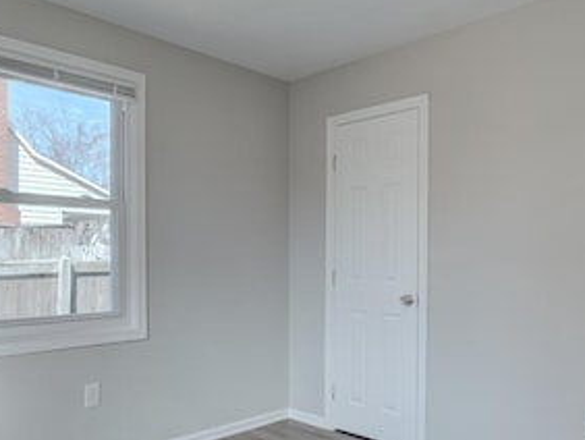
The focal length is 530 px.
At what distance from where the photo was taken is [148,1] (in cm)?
277

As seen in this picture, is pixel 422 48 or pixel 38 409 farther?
pixel 422 48

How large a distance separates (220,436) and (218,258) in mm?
1163

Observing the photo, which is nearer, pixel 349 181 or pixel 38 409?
pixel 38 409

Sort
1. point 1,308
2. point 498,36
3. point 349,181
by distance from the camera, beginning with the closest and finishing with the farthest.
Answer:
point 1,308, point 498,36, point 349,181

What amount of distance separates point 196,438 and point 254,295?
1.02m

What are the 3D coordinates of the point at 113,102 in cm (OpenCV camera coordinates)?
(-105, -66, 304)

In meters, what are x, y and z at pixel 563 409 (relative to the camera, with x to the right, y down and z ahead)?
(1.30, 0.94, 2.65)

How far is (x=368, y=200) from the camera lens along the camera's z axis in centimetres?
353

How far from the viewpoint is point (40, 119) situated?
2.73m

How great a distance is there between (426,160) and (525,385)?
1344mm

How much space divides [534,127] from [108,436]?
2.80 metres

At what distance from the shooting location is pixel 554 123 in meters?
2.80

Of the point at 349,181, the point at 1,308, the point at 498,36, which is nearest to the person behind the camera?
the point at 1,308

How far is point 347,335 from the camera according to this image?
3.58 meters

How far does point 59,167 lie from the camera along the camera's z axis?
9.11 ft

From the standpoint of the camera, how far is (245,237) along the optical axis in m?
3.65

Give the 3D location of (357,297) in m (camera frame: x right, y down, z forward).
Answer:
(0.41, 0.53, 3.54)

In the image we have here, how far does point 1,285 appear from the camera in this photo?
2521 millimetres

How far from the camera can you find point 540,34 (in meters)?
2.86

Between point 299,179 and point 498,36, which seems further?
point 299,179

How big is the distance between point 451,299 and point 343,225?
0.90 meters

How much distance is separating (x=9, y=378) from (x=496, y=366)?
251cm
